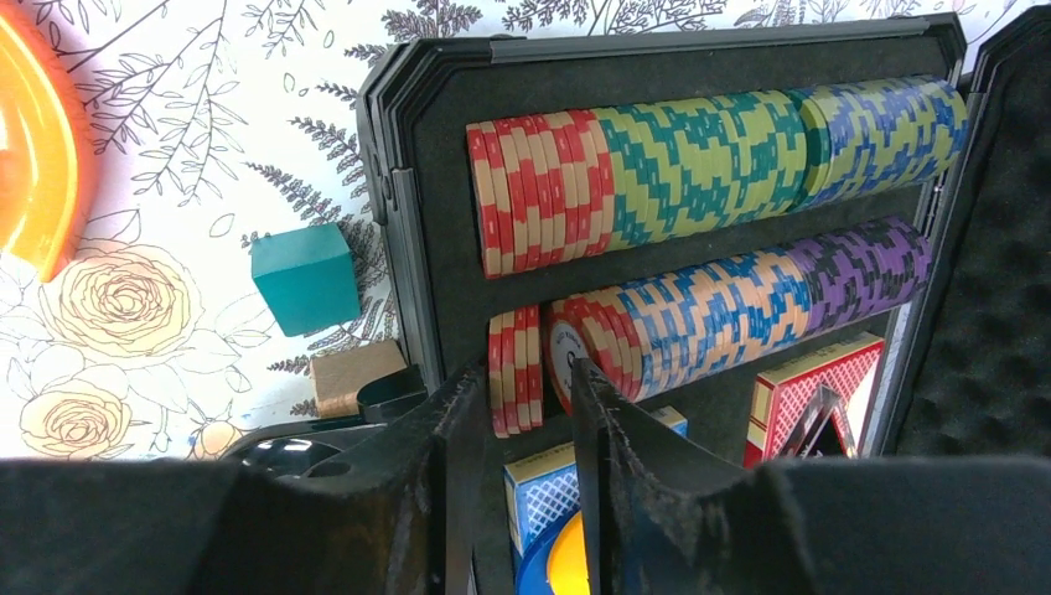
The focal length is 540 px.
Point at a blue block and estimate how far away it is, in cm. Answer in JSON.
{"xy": [304, 279], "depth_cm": 14.4}
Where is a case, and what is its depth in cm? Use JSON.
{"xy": [961, 403], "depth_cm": 24.3}
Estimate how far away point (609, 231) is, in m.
0.14
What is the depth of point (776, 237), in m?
0.18
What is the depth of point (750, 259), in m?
0.18
